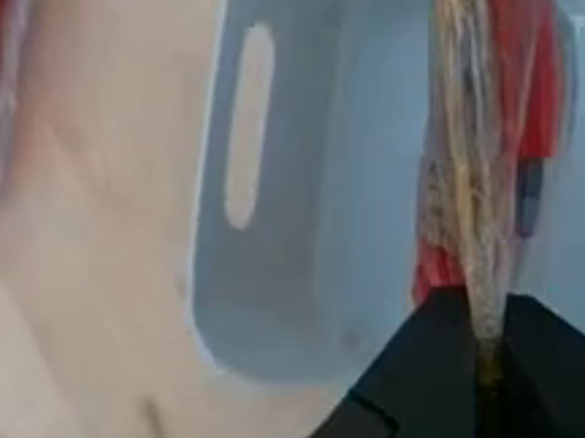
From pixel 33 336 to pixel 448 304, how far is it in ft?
0.897

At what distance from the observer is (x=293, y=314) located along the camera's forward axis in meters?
0.284

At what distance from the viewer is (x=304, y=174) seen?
0.294 meters

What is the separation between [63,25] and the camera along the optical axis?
13.56 inches

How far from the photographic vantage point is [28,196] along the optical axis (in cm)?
34.7

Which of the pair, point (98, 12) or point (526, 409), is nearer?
point (526, 409)

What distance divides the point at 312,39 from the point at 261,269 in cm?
7.8

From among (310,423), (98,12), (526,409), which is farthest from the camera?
(98,12)

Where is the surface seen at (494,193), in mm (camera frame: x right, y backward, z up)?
(23, -96, 3)

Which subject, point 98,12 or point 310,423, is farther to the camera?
point 98,12

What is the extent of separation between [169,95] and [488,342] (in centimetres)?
25.6

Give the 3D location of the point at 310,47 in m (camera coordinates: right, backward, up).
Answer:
(0.007, -0.287, 0.057)

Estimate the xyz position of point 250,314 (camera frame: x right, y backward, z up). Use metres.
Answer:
(-0.011, -0.262, -0.028)

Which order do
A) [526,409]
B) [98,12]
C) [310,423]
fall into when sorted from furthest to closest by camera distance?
[98,12], [310,423], [526,409]

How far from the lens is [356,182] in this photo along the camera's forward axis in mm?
299

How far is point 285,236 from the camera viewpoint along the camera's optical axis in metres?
0.289

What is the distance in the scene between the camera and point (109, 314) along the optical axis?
1.092 ft

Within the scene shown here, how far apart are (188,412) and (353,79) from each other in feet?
0.433

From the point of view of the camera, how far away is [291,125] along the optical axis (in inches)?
11.26

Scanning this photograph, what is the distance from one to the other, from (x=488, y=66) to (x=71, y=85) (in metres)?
0.269

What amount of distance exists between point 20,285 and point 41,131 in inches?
2.34

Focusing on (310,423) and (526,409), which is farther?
(310,423)

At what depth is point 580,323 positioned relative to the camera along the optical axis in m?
0.272
